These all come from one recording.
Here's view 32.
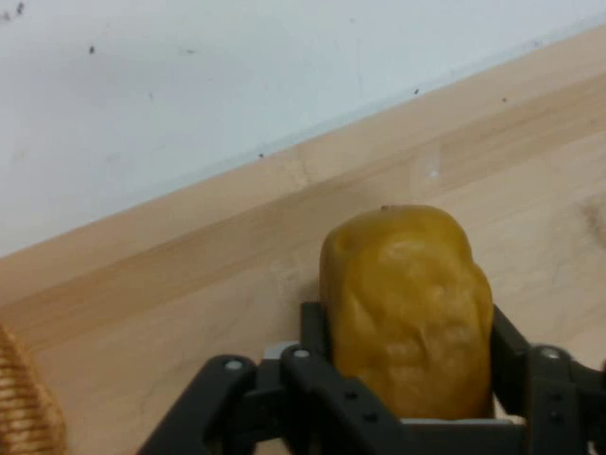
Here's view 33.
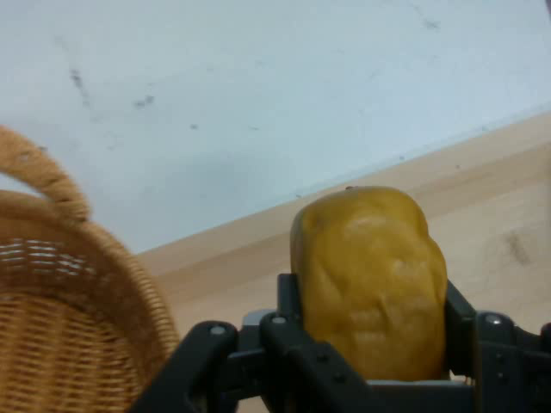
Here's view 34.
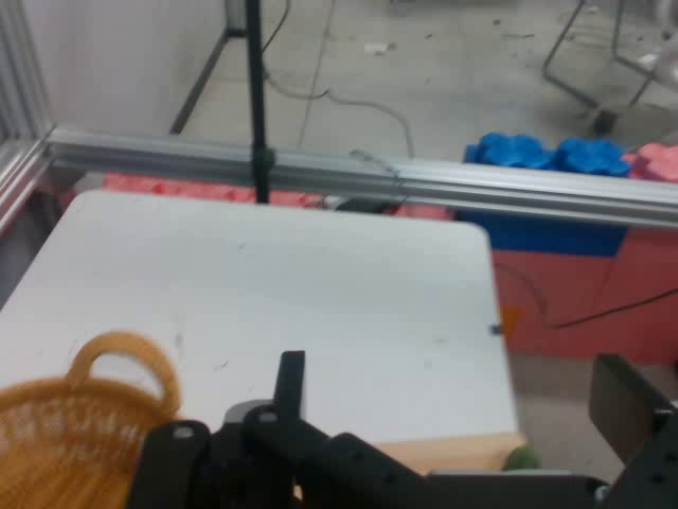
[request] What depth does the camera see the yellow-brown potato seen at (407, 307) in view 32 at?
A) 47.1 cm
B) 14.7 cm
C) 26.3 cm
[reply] B)
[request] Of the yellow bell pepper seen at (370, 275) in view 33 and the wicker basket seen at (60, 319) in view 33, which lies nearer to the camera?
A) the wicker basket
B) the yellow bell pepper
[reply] B)
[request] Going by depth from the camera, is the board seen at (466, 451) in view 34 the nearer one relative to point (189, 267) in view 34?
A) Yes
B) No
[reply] A)
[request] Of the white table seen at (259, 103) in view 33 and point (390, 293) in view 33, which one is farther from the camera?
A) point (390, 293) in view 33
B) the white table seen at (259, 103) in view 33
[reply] B)
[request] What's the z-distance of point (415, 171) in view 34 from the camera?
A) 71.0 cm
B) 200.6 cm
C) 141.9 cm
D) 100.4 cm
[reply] D)
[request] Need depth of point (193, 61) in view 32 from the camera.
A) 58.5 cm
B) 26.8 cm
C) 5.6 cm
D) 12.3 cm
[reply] B)
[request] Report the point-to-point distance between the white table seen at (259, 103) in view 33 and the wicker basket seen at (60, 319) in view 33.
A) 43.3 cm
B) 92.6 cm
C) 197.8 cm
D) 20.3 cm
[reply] D)
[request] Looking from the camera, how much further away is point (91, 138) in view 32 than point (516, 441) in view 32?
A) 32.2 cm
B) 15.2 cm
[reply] B)
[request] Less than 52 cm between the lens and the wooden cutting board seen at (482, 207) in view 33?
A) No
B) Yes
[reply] B)
